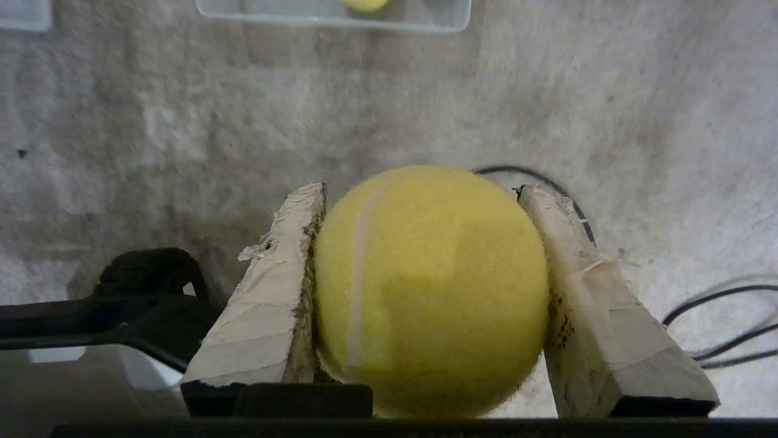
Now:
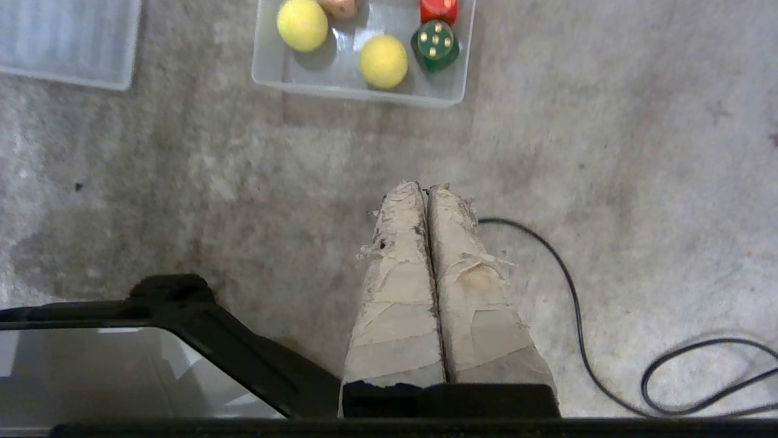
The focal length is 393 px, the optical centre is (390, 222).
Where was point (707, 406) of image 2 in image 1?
[725, 350]
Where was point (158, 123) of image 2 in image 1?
[98, 71]
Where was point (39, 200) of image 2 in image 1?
out of view
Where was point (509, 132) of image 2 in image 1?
[523, 60]
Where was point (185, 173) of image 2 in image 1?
[143, 131]
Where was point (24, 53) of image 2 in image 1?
out of view
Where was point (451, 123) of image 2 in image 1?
[453, 53]
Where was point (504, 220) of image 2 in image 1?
[516, 167]
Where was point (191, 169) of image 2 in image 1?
[148, 125]
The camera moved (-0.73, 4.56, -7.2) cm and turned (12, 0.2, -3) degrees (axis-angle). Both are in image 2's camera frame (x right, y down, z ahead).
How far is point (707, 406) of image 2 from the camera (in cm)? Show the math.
In image 1: (725, 350)
Lens distortion: small
Corrected for the turn = (725, 350) rotated by (-12, -0.2, 3) degrees = (747, 469)
Parallax in y = 469 - 406 = 63 px
Pixels from centre = 469 - 222 = 247 px
Depth = (focal length · move down - pixels from centre · move ahead) / parallax = (393 · 4.56 - 247 · (-7.2)) / 63 = (1792.08 - (-1778.4)) / 63 = 3570.48 / 63 = 56.7 cm
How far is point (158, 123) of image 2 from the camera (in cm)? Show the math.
In image 1: (98, 71)
Lens distortion: small
Corrected for the turn = (98, 71) rotated by (-12, -0.2, 3) degrees = (119, 145)
Parallax in x = 119 - 158 = -39 px
Pixels from centre = 119 - 390 = -271 px
Depth = (focal length · move right - pixels from centre · move ahead) / parallax = (393 · (-0.73) - (-271) · (-7.2)) / (-39) = (-286.89 - 1951.2) / (-39) = -2238.09 / (-39) = 57.4 cm
